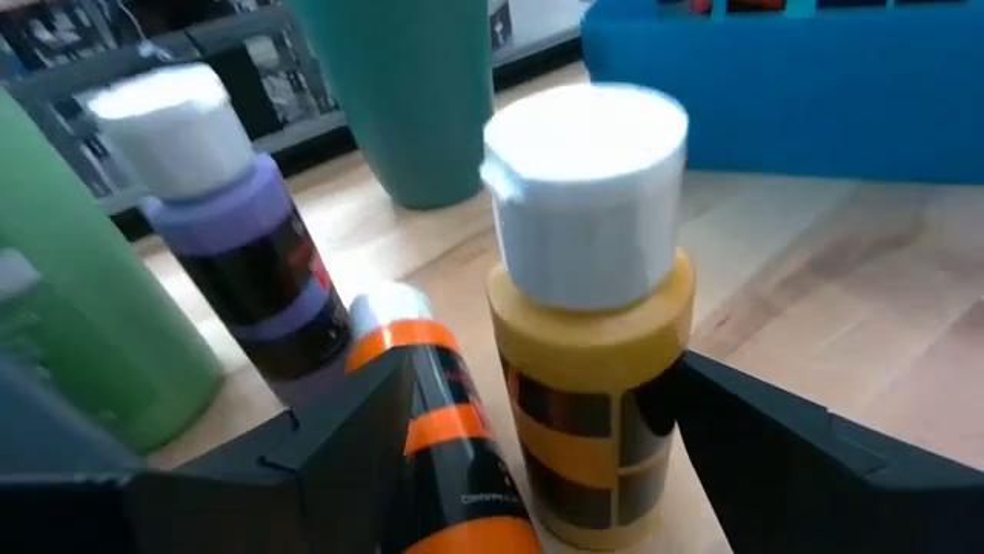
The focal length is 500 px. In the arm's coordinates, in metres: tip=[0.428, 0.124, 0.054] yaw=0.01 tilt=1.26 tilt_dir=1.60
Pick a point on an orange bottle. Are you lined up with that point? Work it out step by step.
Orange bottle: pixel (443, 408)
Where the gripper would land if lowered vertically: (542, 368)
Offset right in the image ~ -0.023 m
Offset up in the image ~ 0.000 m
Image right, in the arm's axes = (cos(yaw), sin(yaw)) = (cos(0.01), sin(0.01)) = (1.000, 0.010)
Image up, in the arm's axes = (-sin(yaw), cos(yaw)) = (-0.010, 1.000)
Move = offset right * image right + offset up * image up = -0.023 * (1.000, 0.010) + 0.000 * (-0.010, 1.000) = (-0.023, 0.000) m
New position = tip + move = (0.428, 0.124) + (-0.023, 0.000) = (0.405, 0.124) m
Distance to move = sqrt((-0.023)**2 + 0.000**2) = 0.023 m
Lined up (within 0.02 m)? 0.023 >= 0.02, so no
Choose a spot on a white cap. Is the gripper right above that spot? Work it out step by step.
White cap: pixel (589, 216)
Where the gripper would land if lowered vertically: (542, 368)
Offset right in the image ~ 0.006 m
Offset up in the image ~ -0.018 m, ignoring height (the point only appears above the landing spot because of the viewpoint)
Image right, in the arm's axes = (cos(yaw), sin(yaw)) = (cos(0.01), sin(0.01)) = (1.000, 0.010)
Image up, in the arm's axes = (-sin(yaw), cos(yaw)) = (-0.010, 1.000)
Move = offset right * image right + offset up * image up = 0.006 * (1.000, 0.010) + (-0.018) * (-0.010, 1.000) = (0.006, -0.018) m
New position = tip + move = (0.428, 0.124) + (0.006, -0.018) = (0.434, 0.106) m
Distance to move = sqrt(0.006**2 + (-0.018)**2) = 0.019 m
Lined up (within 0.02 m)? 0.019 < 0.02, so yes
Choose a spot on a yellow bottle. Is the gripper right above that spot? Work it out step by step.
Yellow bottle: pixel (614, 462)
Where the gripper would land if lowered vertically: (542, 368)
Offset right in the image ~ 0.013 m
Offset up in the image ~ -0.020 m
Image right, in the arm's axes = (cos(yaw), sin(yaw)) = (cos(0.01), sin(0.01)) = (1.000, 0.010)
Image up, in the arm's axes = (-sin(yaw), cos(yaw)) = (-0.010, 1.000)
Move = offset right * image right + offset up * image up = 0.013 * (1.000, 0.010) + (-0.020) * (-0.010, 1.000) = (0.013, -0.020) m
New position = tip + move = (0.428, 0.124) + (0.013, -0.020) = (0.441, 0.104) m
Distance to move = sqrt(0.013**2 + (-0.020)**2) = 0.024 m
Lined up (within 0.02 m)? 0.024 >= 0.02, so no
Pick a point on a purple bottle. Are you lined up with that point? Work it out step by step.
Purple bottle: pixel (246, 246)
Where the gripper would land if lowered vertically: (542, 368)
Offset right in the image ~ -0.073 m
Offset up in the image ~ 0.031 m
Image right, in the arm's axes = (cos(yaw), sin(yaw)) = (cos(0.01), sin(0.01)) = (1.000, 0.010)
Image up, in the arm's axes = (-sin(yaw), cos(yaw)) = (-0.010, 1.000)
Move = offset right * image right + offset up * image up = -0.073 * (1.000, 0.010) + 0.031 * (-0.010, 1.000) = (-0.073, 0.030) m
New position = tip + move = (0.428, 0.124) + (-0.073, 0.030) = (0.355, 0.154) m
Distance to move = sqrt((-0.073)**2 + 0.030**2) = 0.079 m
Lined up (within 0.02 m)? 0.079 >= 0.02, so no
